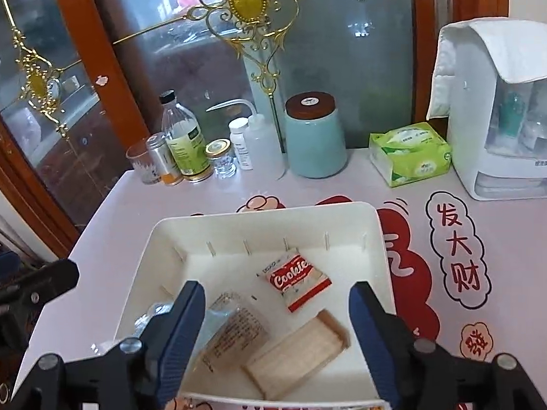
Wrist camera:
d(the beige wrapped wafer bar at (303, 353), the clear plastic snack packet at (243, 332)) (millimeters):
75
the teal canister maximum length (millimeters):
158
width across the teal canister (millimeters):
102
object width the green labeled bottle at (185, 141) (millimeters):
73
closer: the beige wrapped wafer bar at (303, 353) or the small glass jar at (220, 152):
beige wrapped wafer bar
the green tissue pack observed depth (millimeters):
464
